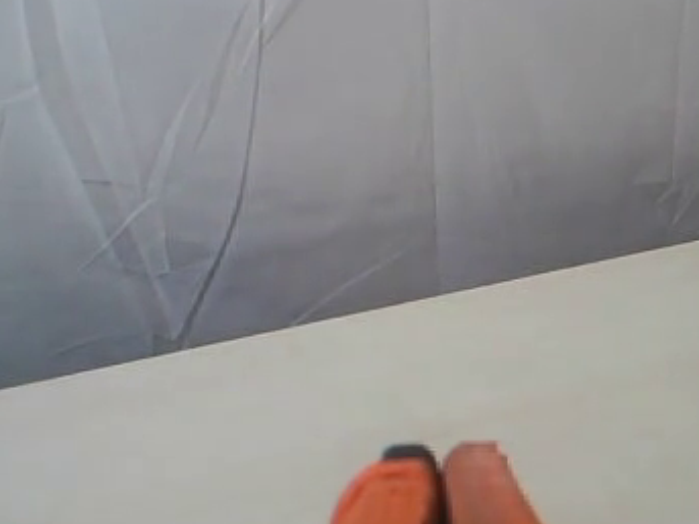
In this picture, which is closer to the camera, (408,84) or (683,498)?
(683,498)

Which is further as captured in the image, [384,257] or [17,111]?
[384,257]

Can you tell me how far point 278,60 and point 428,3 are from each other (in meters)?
0.13

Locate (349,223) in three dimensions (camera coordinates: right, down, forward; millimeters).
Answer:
(0, -35, 913)

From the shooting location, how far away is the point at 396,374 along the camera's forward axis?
0.72 m

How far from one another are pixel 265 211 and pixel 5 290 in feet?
0.74

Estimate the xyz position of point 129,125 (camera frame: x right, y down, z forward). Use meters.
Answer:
(-0.175, -0.110, 0.822)

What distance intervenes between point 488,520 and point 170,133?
765 millimetres

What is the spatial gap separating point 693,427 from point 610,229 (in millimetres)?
382

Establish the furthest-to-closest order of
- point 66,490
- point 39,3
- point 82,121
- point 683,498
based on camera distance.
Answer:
point 82,121 > point 39,3 > point 66,490 > point 683,498

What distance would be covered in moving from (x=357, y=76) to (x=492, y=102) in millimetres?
129

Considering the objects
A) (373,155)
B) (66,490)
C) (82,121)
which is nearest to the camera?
(66,490)

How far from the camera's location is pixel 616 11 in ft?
2.85

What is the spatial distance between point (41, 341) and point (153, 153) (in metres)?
0.20

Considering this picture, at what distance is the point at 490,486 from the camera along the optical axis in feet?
0.34

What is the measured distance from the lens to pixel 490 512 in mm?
96

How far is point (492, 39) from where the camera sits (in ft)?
2.81

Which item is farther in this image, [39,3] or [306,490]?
[39,3]

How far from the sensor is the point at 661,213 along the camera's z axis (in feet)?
3.27

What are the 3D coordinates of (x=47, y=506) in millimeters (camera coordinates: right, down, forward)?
(-177, 144, 616)

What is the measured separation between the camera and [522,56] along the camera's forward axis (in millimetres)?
870

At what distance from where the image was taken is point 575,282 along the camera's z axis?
0.82m

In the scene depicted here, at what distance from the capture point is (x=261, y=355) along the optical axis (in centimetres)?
74.9
